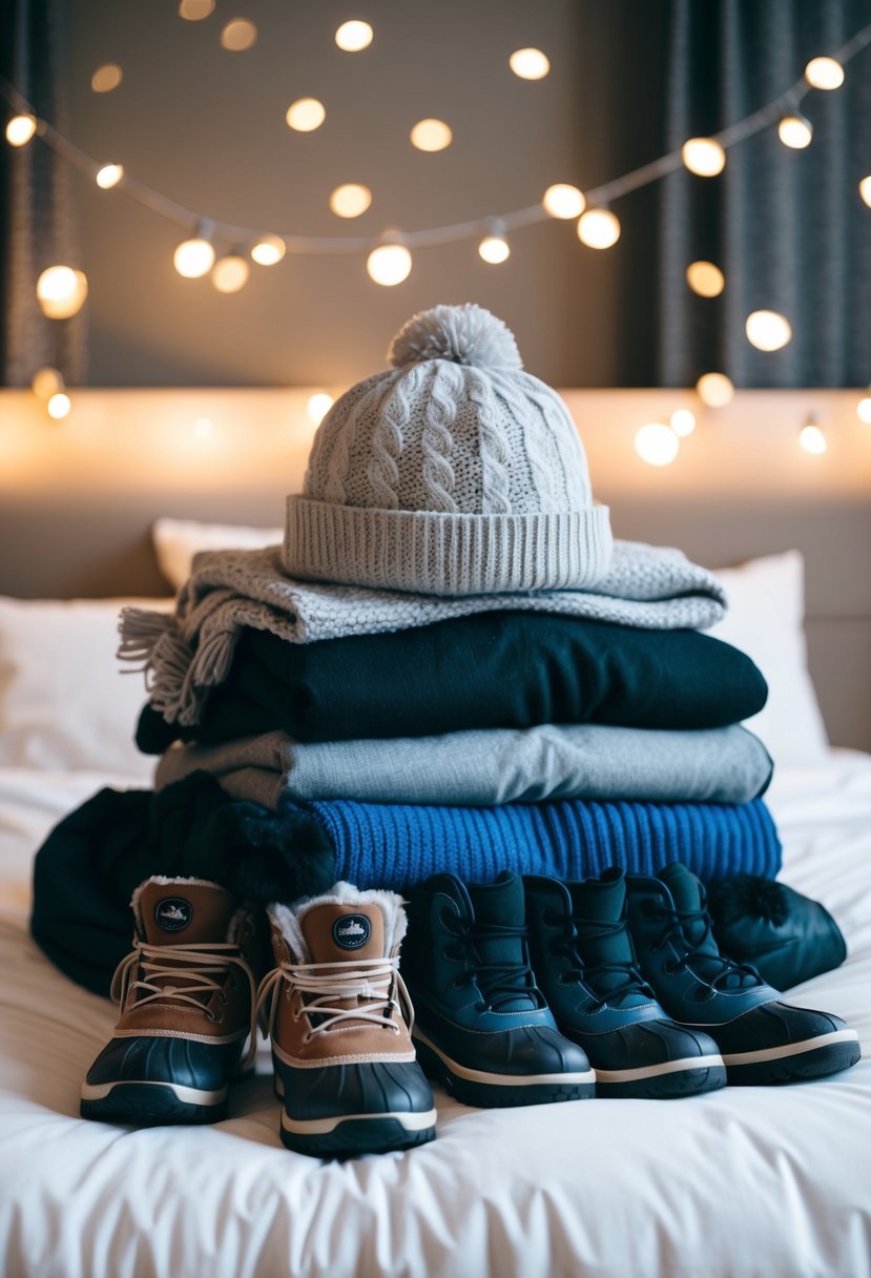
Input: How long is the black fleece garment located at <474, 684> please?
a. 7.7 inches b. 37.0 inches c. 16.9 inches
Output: c.
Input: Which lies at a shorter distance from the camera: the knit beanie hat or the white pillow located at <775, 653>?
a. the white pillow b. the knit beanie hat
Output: b.
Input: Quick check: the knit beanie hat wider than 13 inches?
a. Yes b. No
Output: b.
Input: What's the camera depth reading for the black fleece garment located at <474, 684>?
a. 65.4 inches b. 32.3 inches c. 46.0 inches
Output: c.
